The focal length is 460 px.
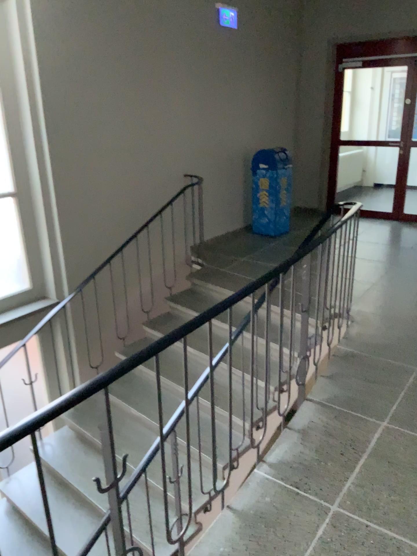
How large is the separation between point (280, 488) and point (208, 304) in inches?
96.7

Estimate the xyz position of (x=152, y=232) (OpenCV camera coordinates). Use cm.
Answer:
(-58, -41, 486)

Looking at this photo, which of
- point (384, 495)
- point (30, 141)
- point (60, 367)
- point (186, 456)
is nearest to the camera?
point (384, 495)

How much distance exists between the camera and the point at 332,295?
3080 mm

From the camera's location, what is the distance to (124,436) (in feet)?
11.2

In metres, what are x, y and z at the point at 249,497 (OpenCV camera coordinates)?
(0.18, 0.97, 1.99)

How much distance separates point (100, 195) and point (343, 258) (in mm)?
2293

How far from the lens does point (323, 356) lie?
293 cm

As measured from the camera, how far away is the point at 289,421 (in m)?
2.45

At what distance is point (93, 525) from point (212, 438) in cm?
176

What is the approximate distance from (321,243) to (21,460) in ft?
9.62

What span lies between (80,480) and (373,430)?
7.66 ft

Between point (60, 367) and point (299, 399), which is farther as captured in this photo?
point (60, 367)

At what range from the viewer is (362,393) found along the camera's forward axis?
2676 mm

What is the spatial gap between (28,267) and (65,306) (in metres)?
0.47

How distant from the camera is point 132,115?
14.5ft

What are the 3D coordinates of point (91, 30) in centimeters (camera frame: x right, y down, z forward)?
(-97, -202, 388)

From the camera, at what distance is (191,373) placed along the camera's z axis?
3.83m

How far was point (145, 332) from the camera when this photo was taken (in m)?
4.47

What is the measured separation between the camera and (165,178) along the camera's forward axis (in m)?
4.97

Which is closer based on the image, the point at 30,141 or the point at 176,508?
the point at 176,508

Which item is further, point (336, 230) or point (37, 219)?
point (37, 219)

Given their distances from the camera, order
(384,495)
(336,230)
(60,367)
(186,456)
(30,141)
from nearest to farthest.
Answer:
(384,495), (186,456), (336,230), (30,141), (60,367)
